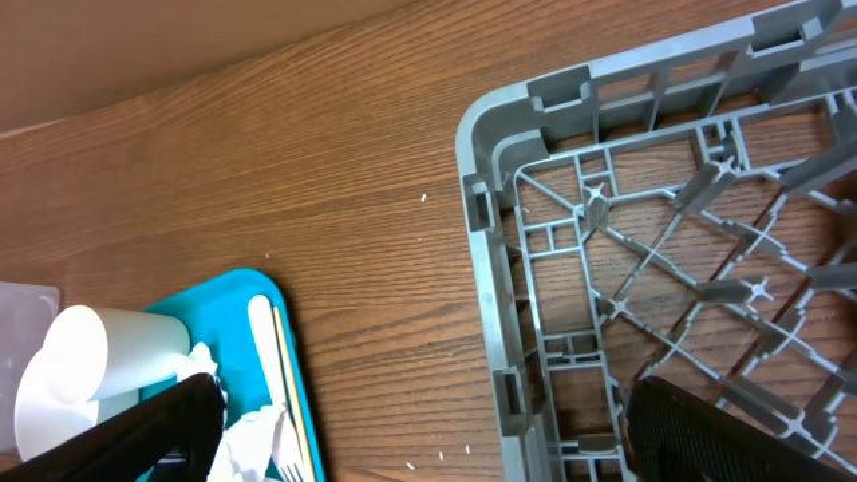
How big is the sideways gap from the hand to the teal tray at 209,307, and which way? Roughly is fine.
20 centimeters to the left
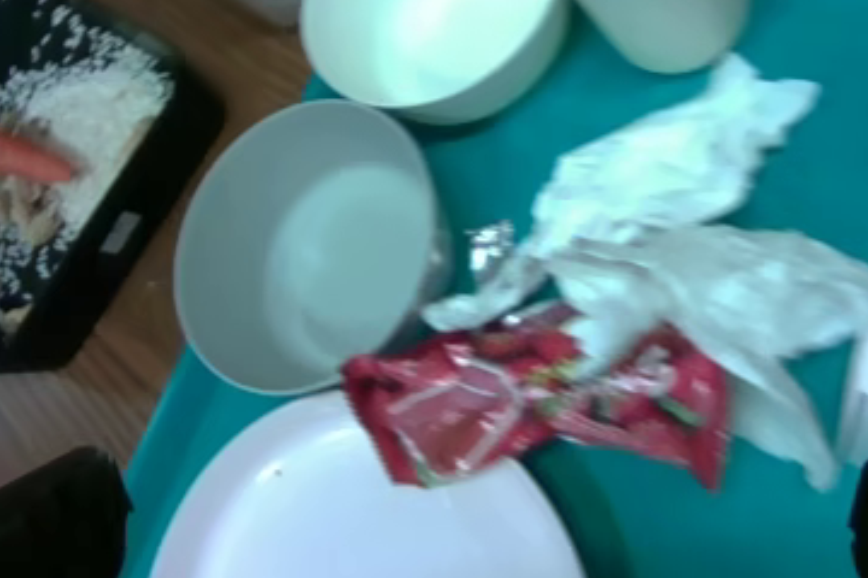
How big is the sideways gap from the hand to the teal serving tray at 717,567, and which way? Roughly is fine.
8 centimeters to the right
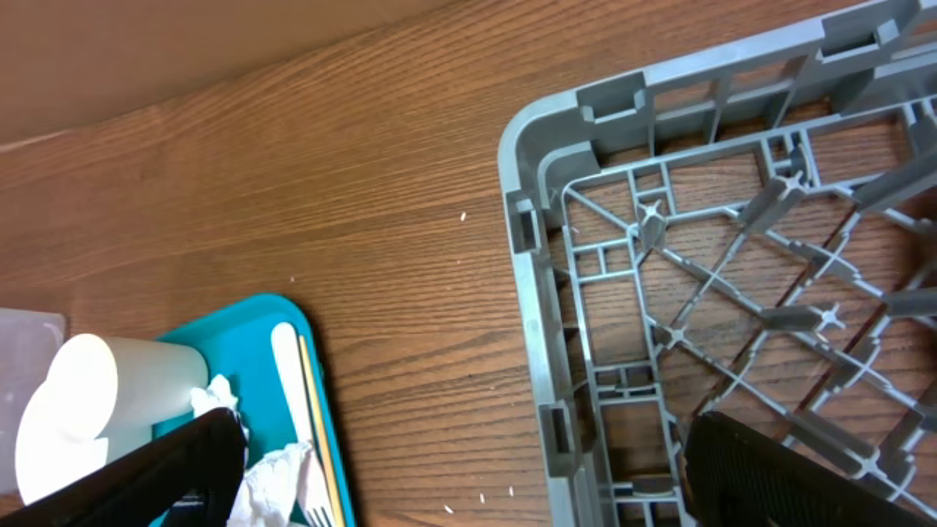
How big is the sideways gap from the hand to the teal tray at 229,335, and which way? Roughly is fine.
20 centimeters to the left
